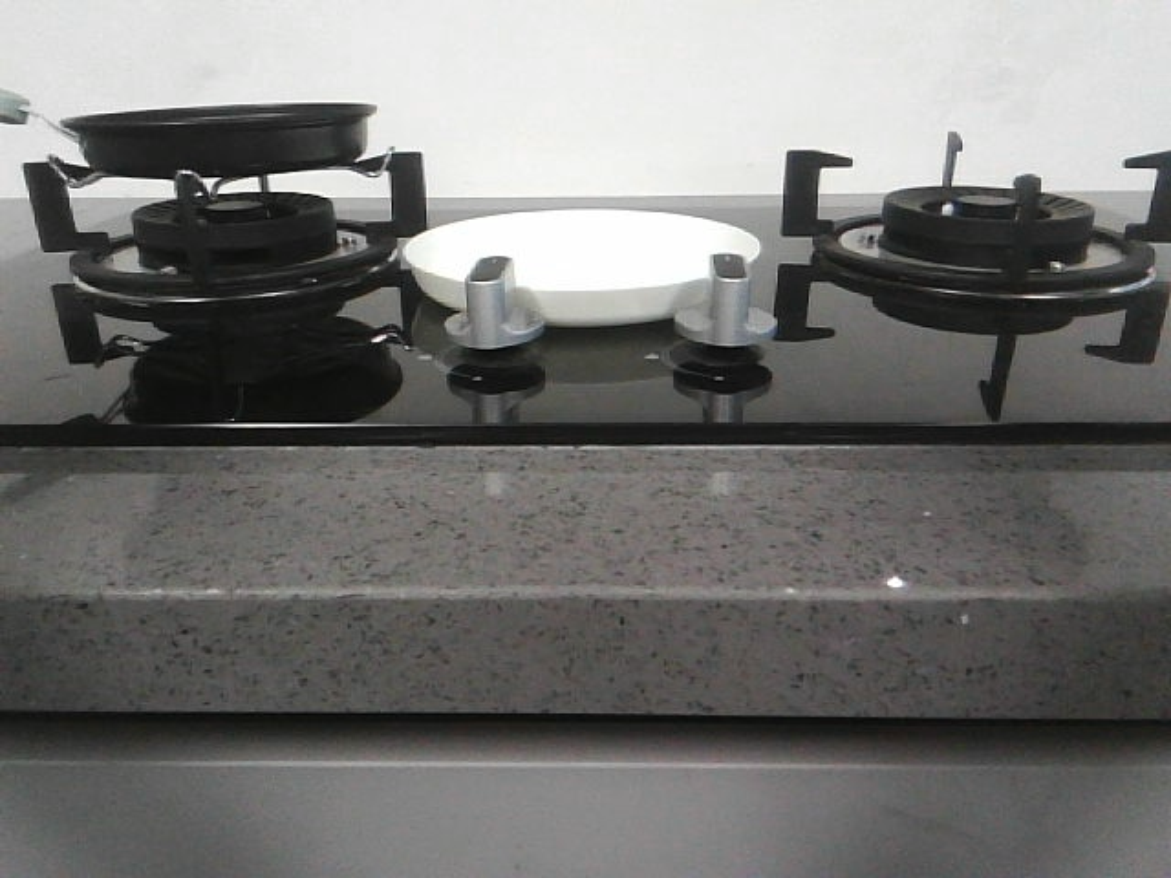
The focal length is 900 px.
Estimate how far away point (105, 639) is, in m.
0.239
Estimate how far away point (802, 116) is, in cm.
75.9
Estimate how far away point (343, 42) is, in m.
0.748
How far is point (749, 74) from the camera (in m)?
0.748
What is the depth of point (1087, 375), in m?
0.836
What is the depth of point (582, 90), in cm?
75.5
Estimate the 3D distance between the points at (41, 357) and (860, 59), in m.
0.789
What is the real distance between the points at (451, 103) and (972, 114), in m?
0.440
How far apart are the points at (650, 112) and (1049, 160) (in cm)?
34.3
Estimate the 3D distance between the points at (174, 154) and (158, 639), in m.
0.293
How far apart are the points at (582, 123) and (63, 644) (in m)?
0.631
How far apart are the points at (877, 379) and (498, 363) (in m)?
0.573
